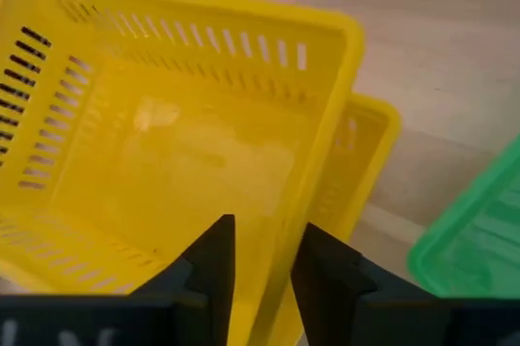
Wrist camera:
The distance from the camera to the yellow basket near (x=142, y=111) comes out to 6.7 inches.
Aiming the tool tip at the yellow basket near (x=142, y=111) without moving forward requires 2.4 inches to the left and 1.1 inches up.
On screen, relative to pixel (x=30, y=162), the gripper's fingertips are lower.
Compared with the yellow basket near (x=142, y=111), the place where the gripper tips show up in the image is lower.
